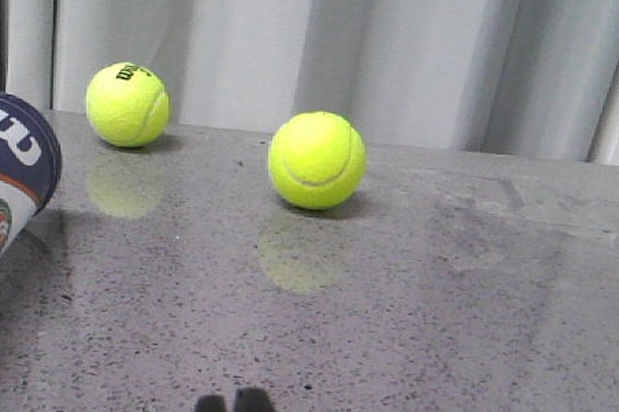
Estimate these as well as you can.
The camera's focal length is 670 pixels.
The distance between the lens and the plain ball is 0.435 m.
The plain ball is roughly 0.064 m across.
